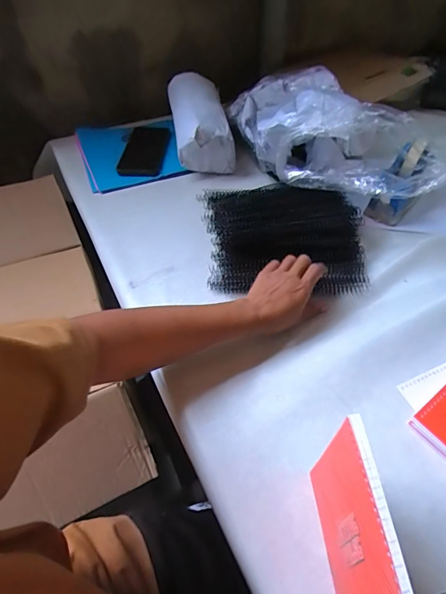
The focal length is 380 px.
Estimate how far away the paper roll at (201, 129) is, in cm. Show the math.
Opposite edges: (193, 72), (210, 174)
Real size ≈ 21.3 cm
Size in the image = sqrt((210 - 193)^2 + (174 - 72)^2) = 103 px
Depth = focal length * real size / size in the image = 380 * 21.3 / 103 = 78.6 cm
